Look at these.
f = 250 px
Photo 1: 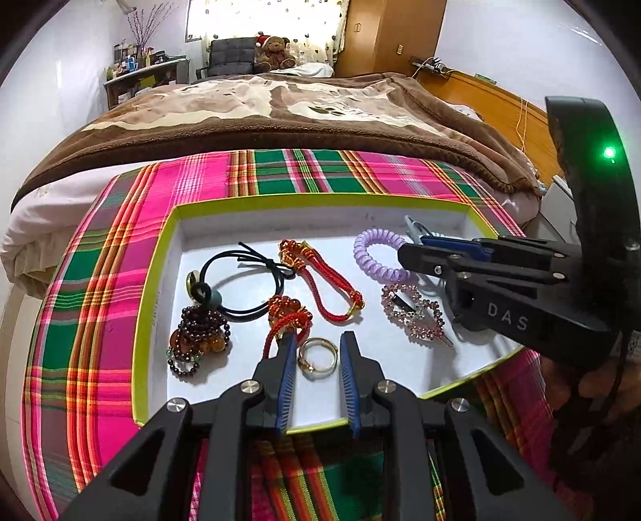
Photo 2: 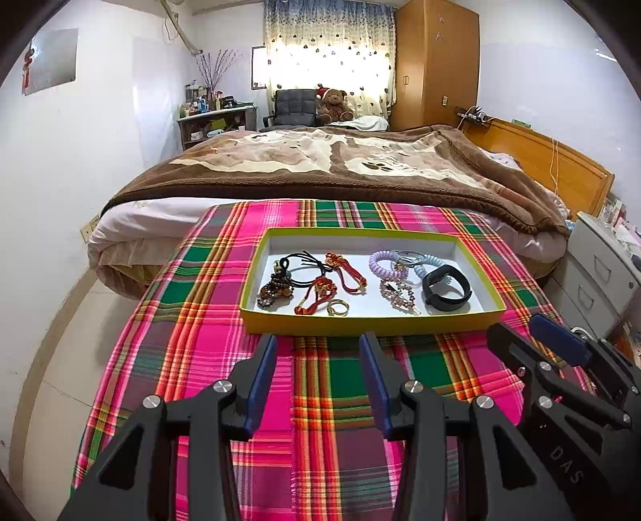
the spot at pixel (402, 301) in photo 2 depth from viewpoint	263 mm
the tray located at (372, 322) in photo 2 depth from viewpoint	210 mm
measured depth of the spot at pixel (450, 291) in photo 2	276 mm
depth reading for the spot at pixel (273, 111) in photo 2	2153 mm
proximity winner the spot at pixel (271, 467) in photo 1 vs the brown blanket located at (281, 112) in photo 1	The spot at pixel (271, 467) in photo 1
